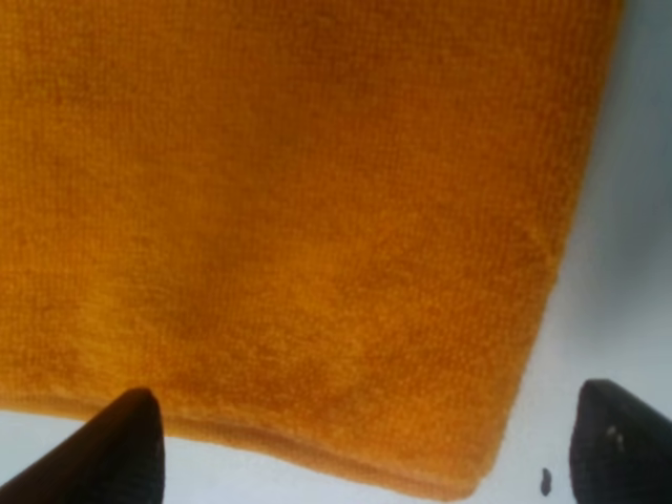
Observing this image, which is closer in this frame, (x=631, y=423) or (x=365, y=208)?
(x=631, y=423)

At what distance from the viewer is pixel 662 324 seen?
0.133m

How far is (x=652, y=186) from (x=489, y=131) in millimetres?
35

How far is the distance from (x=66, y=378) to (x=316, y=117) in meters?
0.080

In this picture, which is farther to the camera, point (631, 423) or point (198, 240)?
point (198, 240)

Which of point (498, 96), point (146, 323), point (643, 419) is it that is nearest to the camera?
point (643, 419)

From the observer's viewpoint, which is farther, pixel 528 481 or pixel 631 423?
pixel 528 481

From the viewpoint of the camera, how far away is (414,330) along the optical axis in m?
0.130

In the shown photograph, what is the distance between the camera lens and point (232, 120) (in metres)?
0.131

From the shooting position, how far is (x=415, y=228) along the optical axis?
12.9 cm

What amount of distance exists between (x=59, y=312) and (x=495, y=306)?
0.094m

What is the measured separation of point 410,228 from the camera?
0.129 m

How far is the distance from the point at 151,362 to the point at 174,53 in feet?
0.216

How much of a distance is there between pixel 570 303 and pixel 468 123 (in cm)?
4.5

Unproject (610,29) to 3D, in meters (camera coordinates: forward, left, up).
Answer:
(0.115, -0.049, 0.039)

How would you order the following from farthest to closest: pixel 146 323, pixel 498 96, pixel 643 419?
pixel 146 323, pixel 498 96, pixel 643 419

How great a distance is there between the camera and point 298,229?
0.134 m

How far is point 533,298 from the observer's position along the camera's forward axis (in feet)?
0.411

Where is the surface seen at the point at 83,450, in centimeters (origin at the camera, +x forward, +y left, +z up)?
(8.8, 3.4, -2.8)

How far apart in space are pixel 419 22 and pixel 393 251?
4.4 cm

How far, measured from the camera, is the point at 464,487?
0.132m

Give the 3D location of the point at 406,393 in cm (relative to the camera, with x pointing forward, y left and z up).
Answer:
(13.0, -1.5, -2.9)

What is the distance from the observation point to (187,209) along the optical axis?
13.7 centimetres
